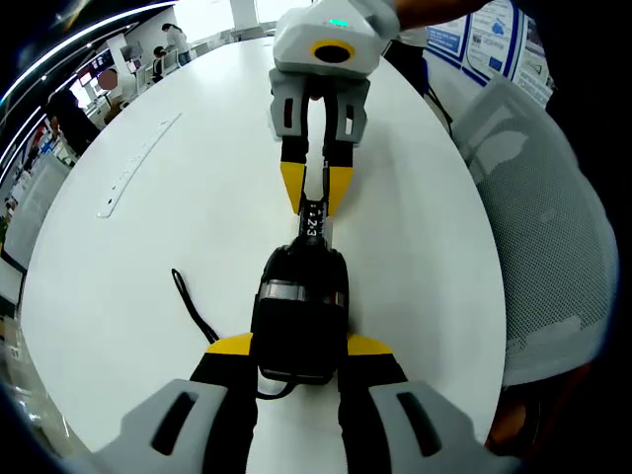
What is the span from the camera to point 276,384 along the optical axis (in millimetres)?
146

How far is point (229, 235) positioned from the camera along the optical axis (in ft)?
0.699

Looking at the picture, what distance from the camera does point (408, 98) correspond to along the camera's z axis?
0.362 meters

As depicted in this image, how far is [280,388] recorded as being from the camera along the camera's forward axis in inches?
5.68

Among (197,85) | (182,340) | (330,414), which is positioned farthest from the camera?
(197,85)

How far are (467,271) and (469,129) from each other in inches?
12.30

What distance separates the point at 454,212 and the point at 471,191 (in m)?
0.070

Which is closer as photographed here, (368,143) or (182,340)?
(182,340)

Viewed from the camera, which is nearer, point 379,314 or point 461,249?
point 379,314

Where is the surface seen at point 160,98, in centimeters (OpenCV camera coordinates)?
(-55.3, -54.6, 50.9)

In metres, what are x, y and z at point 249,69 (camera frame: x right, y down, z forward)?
(-0.188, -0.574, 0.505)

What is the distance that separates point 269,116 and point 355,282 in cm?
17.1

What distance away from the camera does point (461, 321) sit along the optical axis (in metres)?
0.157

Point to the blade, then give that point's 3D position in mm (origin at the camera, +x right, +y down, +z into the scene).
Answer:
(313, 221), at (7, -18, 193)

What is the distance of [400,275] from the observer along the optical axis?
0.185 m

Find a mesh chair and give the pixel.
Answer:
[538, 217]

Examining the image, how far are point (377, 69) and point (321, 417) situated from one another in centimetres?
80.6

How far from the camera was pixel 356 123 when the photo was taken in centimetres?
16.1

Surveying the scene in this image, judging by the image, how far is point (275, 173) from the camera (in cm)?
25.1
